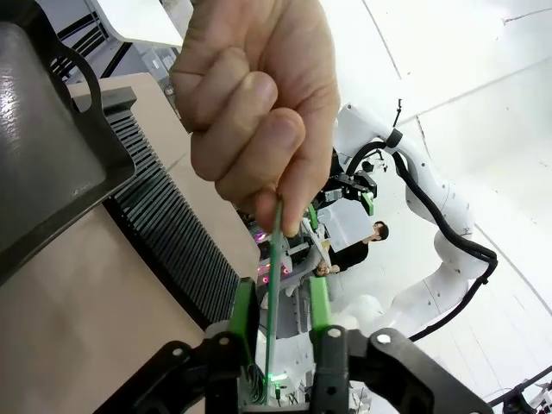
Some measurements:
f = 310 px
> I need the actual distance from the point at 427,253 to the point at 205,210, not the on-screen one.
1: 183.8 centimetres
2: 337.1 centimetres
2: 337.1 centimetres
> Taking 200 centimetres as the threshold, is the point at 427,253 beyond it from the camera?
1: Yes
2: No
1: Yes
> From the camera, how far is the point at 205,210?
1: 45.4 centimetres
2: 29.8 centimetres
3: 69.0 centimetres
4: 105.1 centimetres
3: 69.0 centimetres
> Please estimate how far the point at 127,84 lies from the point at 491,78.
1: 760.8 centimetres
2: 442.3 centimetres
2: 442.3 centimetres
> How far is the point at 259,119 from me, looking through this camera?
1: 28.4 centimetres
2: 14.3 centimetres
2: 14.3 centimetres
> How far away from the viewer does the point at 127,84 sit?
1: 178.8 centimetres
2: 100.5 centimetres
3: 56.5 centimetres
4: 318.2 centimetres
3: 56.5 centimetres
